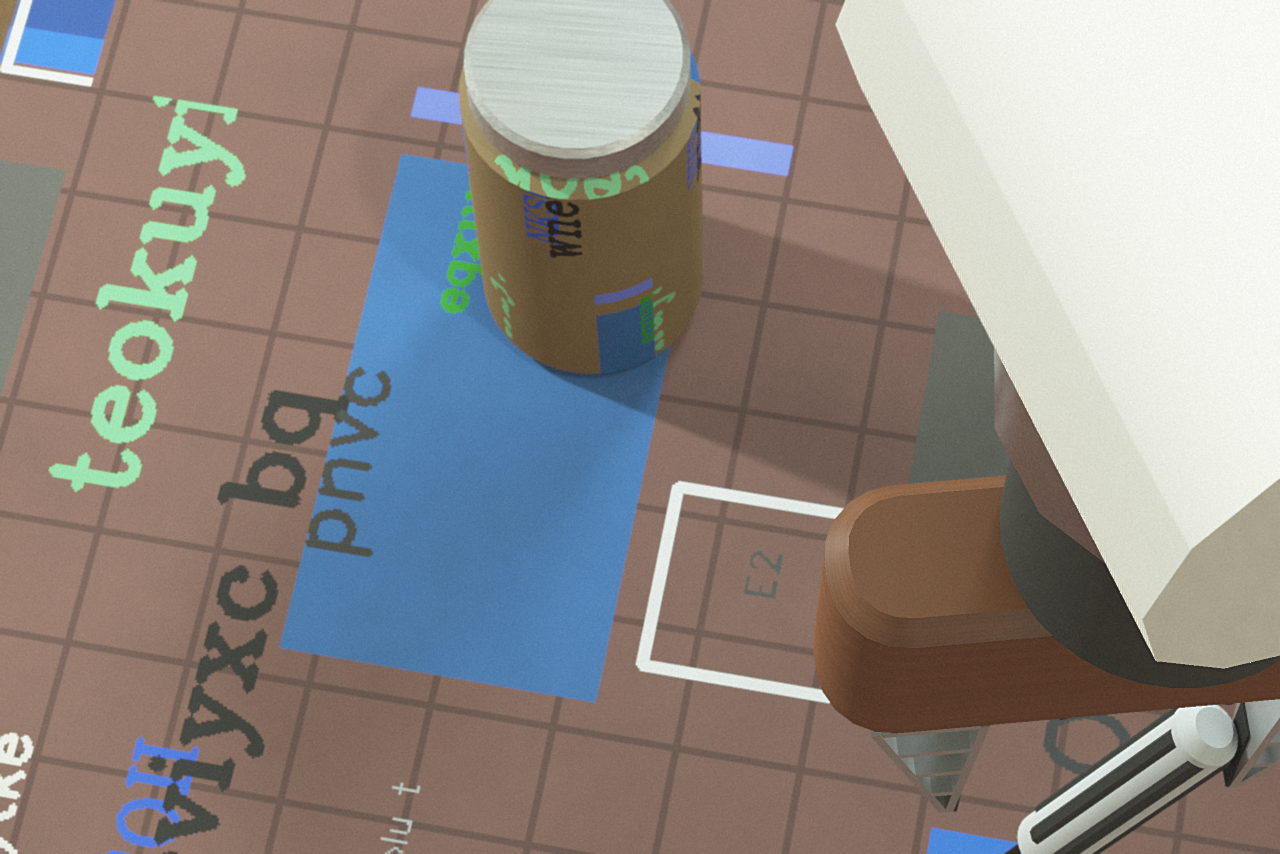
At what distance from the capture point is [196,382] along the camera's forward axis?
1.08 meters

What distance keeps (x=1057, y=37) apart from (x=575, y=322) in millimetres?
500

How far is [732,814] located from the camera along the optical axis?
3.353ft

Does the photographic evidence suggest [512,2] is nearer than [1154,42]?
No

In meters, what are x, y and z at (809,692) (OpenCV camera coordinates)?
(0.048, 0.075, 1.036)

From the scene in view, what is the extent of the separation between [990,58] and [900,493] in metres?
0.16

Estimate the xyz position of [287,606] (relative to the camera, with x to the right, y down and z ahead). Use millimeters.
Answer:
(-101, 51, 1051)

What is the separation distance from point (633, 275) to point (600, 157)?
0.07m

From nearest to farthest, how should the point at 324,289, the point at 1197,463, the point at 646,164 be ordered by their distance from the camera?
the point at 1197,463
the point at 646,164
the point at 324,289

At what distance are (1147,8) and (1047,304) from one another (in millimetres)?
47

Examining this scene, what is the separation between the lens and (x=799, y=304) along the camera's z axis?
1087 millimetres

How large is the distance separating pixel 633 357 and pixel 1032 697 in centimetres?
36.1

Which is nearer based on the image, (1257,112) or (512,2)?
(1257,112)

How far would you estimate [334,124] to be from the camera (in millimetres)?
1116

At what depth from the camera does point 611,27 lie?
3.190 ft

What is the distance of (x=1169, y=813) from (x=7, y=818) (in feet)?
1.06

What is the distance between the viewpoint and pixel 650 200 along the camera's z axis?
3.238 ft

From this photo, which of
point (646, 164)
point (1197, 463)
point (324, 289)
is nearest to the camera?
point (1197, 463)

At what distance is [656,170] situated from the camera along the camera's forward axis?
976 mm

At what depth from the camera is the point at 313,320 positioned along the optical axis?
1088 mm

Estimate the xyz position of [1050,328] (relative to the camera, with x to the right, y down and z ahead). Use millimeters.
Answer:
(62, -15, 555)

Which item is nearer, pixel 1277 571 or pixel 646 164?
pixel 1277 571

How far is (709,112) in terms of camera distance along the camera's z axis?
111.4 cm
